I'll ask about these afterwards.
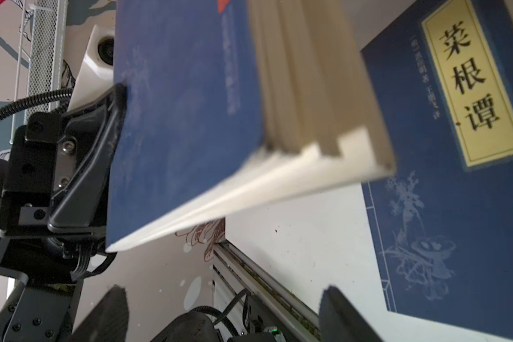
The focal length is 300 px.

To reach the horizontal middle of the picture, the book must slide left.
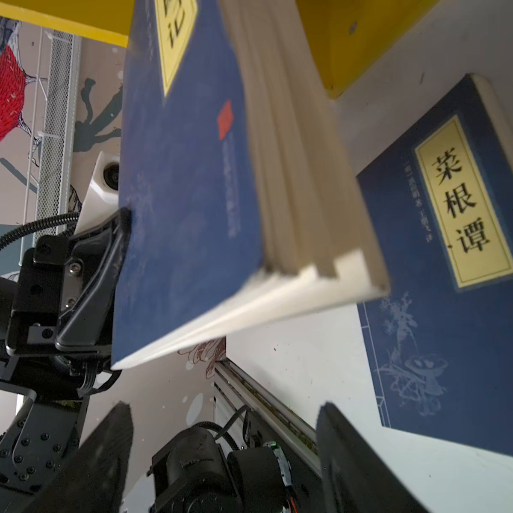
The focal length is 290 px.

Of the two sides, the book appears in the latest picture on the right.
